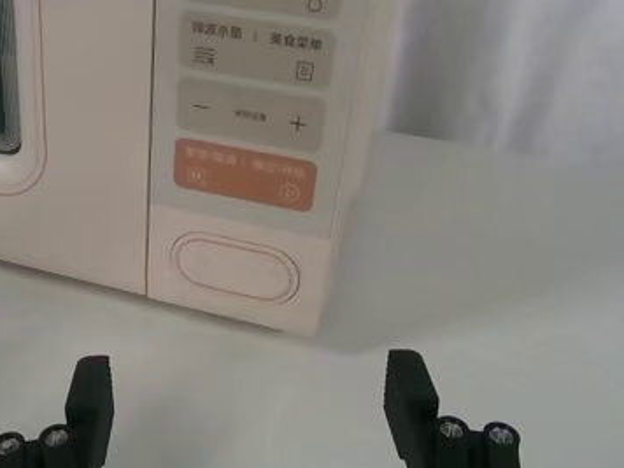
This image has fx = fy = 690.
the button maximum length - 5.7 centimeters
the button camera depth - 30.3 centimeters
